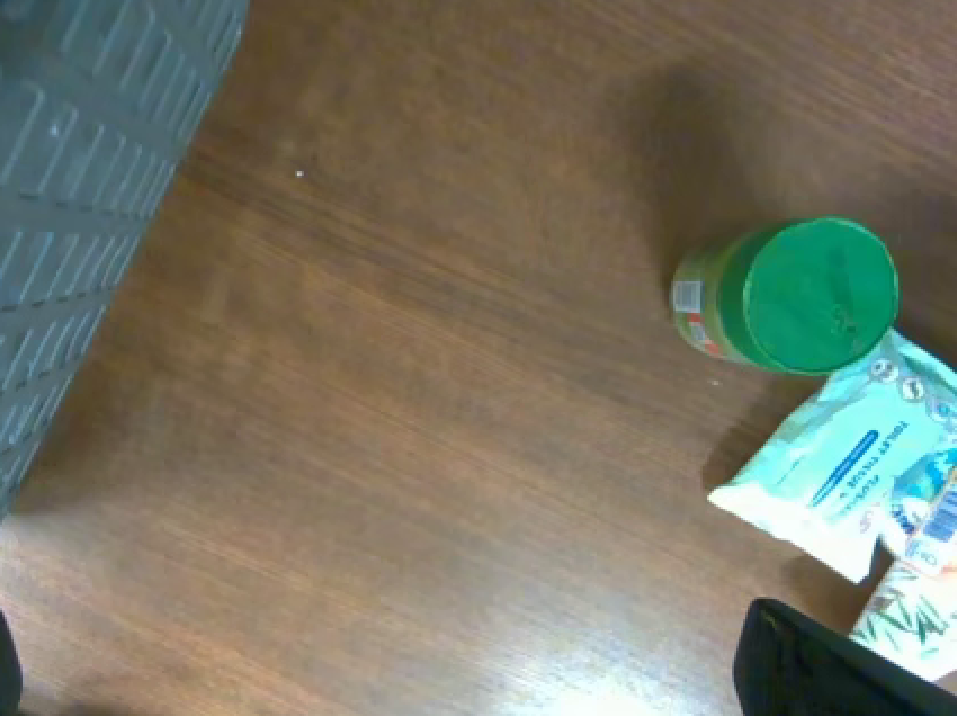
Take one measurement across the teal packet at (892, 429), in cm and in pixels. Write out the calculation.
Physical size: about 11.6 cm
Opposite edges: (783, 539), (952, 370)
Apparent size = sqrt((952 - 783)^2 + (539 - 370)^2) = 239 px
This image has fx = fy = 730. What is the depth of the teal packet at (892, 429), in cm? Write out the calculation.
Distance = focal length * physical size / apparent size = 730 * 11.6 / 239 = 35.4 cm
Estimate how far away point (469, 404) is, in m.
0.393
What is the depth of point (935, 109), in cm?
37.2
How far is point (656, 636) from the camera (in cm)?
41.2
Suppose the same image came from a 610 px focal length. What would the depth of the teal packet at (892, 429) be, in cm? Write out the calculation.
Distance = focal length * physical size / apparent size = 610 * 11.6 / 239 = 29.6 cm
